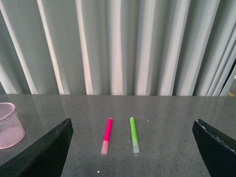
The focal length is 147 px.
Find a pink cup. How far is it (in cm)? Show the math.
Location: (10, 125)
Edges: (12, 103), (12, 145)
Size in pixels = 145 − 103 = 42 px
True size ≈ 11.8 cm
Distance = focal length × true size / size in pixels = 147 × 11.8 / 42 = 41.3 cm
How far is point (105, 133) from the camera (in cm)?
44.2
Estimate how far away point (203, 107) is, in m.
0.584
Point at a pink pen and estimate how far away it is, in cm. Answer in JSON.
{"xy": [107, 135], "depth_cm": 43.2}
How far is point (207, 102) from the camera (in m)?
0.611
